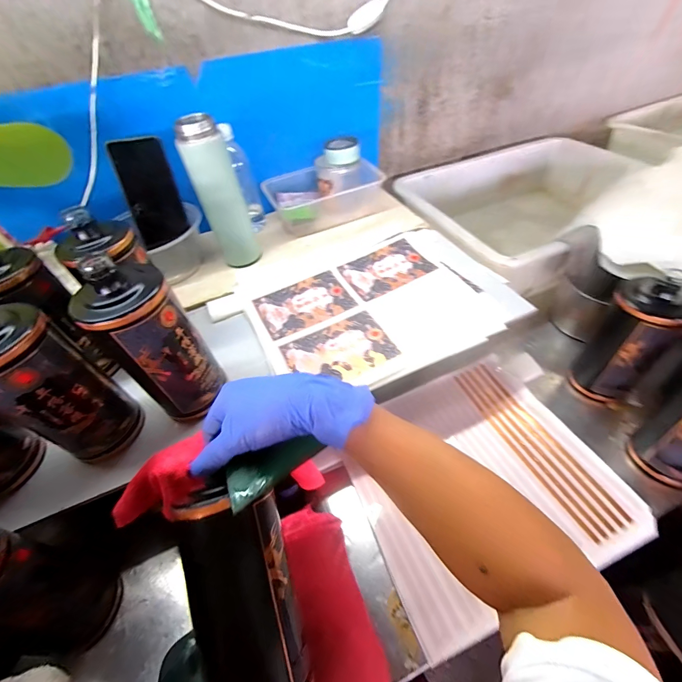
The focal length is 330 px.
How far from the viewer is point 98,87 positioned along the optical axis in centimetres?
45.5

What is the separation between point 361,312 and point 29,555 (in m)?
0.429

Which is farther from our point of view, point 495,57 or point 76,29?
point 495,57

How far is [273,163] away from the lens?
61.8 centimetres

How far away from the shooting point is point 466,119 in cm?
74.2

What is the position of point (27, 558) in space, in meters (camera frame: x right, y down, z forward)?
(-0.283, 0.196, 0.301)

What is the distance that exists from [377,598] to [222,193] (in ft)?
1.751

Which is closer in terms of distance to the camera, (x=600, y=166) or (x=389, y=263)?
(x=389, y=263)

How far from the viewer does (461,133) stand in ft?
2.501

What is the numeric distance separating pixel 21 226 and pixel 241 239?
1.013ft

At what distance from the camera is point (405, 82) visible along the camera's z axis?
629 millimetres

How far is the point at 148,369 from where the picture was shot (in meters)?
0.318

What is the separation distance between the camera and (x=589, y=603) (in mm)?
176

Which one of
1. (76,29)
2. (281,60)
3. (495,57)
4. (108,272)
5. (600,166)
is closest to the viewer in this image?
(108,272)

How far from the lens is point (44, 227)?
517mm

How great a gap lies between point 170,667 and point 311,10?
2.821 feet

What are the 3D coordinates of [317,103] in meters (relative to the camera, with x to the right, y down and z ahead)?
(-0.043, -0.429, 0.602)

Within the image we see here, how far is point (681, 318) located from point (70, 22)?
81.4cm

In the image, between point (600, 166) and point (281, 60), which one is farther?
point (600, 166)

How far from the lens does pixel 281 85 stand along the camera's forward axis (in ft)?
1.816

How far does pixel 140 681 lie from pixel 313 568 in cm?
20.5

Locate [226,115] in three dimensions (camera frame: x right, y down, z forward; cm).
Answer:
(-18.7, -36.7, 54.5)

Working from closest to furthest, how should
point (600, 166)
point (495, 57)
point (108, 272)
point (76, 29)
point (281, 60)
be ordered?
point (108, 272)
point (76, 29)
point (281, 60)
point (495, 57)
point (600, 166)
